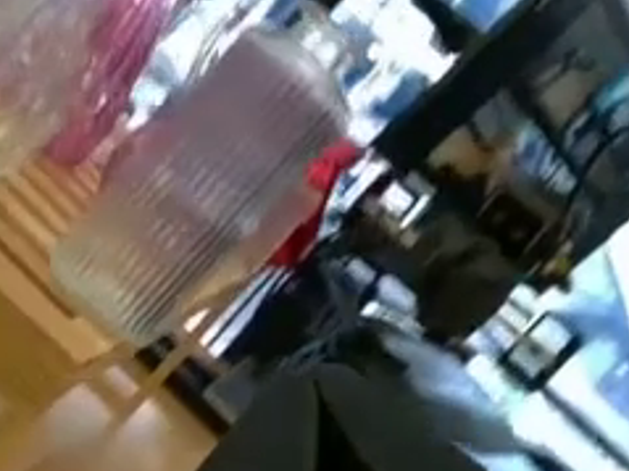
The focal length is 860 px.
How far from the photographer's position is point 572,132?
121.4 centimetres

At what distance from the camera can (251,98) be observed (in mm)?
307

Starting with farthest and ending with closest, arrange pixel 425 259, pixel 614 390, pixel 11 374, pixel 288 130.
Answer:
pixel 614 390 → pixel 425 259 → pixel 288 130 → pixel 11 374

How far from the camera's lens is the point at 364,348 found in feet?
2.481

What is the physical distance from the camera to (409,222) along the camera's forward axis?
0.653 m

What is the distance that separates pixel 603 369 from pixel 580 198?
8.297ft

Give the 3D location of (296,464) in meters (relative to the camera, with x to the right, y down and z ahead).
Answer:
(-0.002, 0.020, 0.076)

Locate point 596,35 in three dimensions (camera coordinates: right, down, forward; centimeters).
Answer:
(34.8, -25.0, 111.0)

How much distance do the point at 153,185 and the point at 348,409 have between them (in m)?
0.224

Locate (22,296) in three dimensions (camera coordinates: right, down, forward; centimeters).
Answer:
(-9.7, 2.0, 27.3)

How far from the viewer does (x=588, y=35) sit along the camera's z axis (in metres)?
1.104

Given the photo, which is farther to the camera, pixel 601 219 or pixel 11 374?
pixel 601 219

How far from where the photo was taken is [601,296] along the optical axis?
363.1 centimetres

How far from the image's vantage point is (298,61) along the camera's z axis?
31.2cm

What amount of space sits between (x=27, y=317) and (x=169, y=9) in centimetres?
20.6

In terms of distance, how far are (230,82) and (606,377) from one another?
11.882ft

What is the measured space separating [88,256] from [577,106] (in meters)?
0.996

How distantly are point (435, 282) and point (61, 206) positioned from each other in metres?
0.297

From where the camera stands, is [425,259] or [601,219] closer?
[425,259]

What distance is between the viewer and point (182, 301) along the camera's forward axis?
310 mm

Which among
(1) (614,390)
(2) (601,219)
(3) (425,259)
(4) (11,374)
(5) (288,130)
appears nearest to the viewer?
(4) (11,374)

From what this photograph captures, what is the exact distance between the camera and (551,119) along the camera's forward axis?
1167 mm

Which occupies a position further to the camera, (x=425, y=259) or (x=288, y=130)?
(x=425, y=259)
